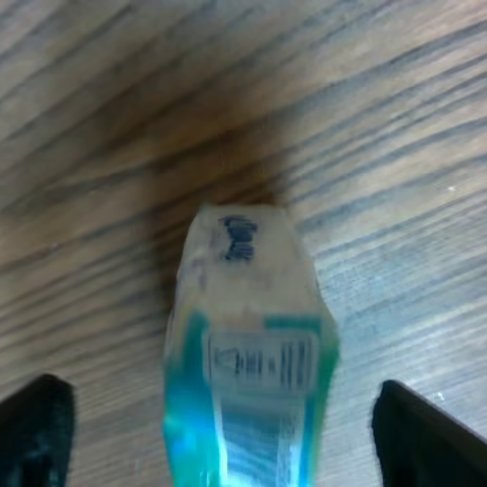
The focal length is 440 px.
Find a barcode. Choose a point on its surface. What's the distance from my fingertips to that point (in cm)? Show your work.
Where the fingertips would meet: at (214, 399), depth ~ 9.5 cm
Barcode: at (261, 432), depth ~ 7.6 cm
Ahead = object depth - fingertip depth = 7.6 - 9.5 = -1.9 cm
Right of the fingertips ~ 0.8 cm
Down from the fingertips ~ -0.1 cm
Distance = sqrt(ahead**2 + right**2 + down**2) = sqrt((-1.9)**2 + 0.8**2 + (-0.1)**2) = 2.1 cm
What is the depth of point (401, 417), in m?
0.082
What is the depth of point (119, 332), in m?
0.133
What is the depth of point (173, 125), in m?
0.108
